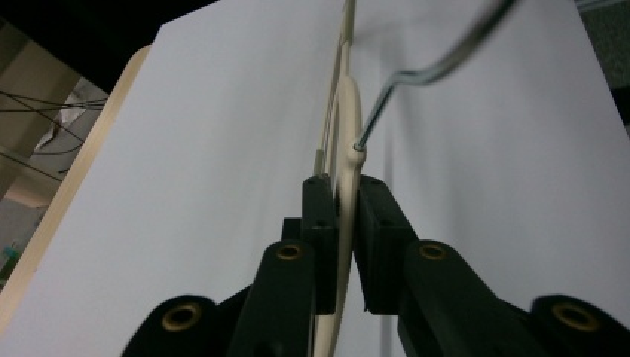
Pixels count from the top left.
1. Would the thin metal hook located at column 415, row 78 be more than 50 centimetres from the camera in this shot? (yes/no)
no
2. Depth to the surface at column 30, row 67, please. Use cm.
The surface at column 30, row 67 sits about 130.1 centimetres away.
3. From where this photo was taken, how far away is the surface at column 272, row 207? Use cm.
About 24.8 centimetres from the camera.
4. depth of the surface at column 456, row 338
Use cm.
Around 4.9 centimetres.
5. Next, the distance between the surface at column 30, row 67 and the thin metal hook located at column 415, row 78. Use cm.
Somewhere around 166.7 centimetres.
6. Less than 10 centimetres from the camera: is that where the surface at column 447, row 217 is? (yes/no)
no
